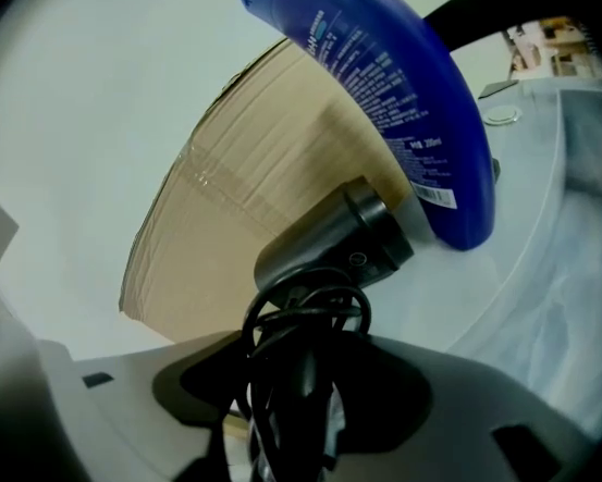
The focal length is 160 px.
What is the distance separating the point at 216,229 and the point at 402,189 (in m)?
0.20

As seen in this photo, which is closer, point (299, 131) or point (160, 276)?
point (299, 131)

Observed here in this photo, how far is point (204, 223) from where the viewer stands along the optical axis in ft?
0.50

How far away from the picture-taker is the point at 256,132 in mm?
131

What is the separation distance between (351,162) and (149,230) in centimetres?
23.4

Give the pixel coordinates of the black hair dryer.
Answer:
(344, 239)

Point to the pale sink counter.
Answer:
(442, 291)

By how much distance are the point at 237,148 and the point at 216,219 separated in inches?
2.82

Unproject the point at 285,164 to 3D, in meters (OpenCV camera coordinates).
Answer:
(-0.013, -0.070, 0.143)

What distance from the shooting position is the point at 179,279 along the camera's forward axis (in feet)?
0.57

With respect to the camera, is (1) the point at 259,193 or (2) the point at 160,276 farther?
(2) the point at 160,276

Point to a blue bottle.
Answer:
(385,74)

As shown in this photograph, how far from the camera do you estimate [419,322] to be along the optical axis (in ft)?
0.25

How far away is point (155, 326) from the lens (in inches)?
7.94

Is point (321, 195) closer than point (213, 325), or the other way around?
point (321, 195)

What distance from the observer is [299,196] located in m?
0.15

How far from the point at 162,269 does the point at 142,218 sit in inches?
2.74

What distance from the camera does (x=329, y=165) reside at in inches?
5.76

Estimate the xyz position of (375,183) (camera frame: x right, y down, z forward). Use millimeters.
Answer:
(73, -57, 154)

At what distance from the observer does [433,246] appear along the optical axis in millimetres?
98
